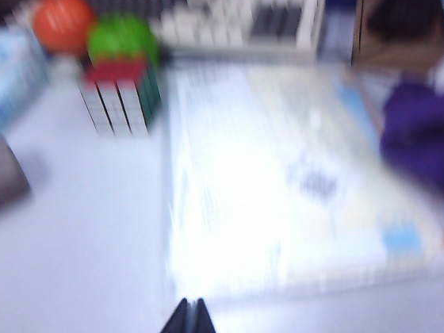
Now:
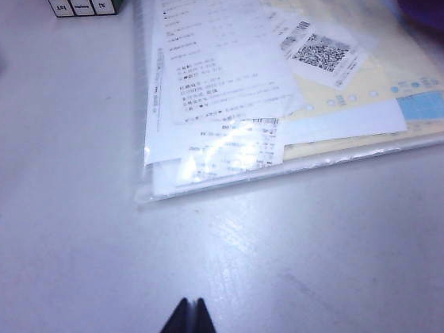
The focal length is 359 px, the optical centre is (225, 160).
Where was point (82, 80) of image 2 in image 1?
[118, 193]
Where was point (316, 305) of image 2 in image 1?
out of view
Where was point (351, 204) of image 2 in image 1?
[341, 327]
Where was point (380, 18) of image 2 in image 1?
[367, 155]
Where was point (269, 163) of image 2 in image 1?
[273, 285]
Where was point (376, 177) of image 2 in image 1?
[362, 303]
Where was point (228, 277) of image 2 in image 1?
out of view
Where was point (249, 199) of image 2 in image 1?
[256, 317]
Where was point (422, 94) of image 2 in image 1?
[400, 230]
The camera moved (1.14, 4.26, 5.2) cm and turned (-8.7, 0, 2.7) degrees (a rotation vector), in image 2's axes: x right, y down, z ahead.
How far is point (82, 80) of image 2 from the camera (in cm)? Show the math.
In image 1: (118, 193)
Lens distortion: small
Without the rotation = (118, 193) rotated by (8.7, 0, -2.7) degrees = (119, 143)
Disparity in y = 143 - 80 = 63 px
Pixels from centre = 143 - 160 = -17 px
Depth = (focal length * move down - pixels from centre * move ahead) / disparity = (359 * 4.26 - (-17) * 5.2) / 63 = (1529.34 - (-88.4)) / 63 = 1617.74 / 63 = 25.7 cm
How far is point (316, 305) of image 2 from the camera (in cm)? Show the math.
In image 1: out of view, so can't triangulate
Depth ≈ 15.9 cm
